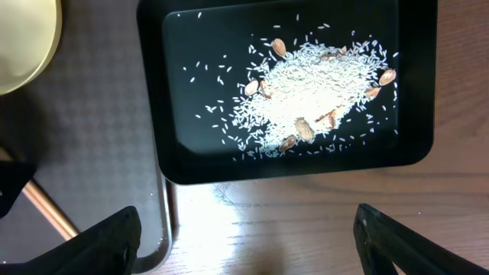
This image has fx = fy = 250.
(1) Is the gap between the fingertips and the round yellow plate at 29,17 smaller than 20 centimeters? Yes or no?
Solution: no
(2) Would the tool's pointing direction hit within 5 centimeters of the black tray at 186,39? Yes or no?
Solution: no
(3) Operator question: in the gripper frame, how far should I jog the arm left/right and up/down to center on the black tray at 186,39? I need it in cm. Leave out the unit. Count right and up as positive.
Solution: -6.1, 5.6
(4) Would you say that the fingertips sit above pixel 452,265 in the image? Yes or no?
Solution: yes
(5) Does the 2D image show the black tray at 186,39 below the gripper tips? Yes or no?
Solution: no
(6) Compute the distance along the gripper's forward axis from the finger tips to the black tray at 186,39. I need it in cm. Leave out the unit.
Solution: 20.9
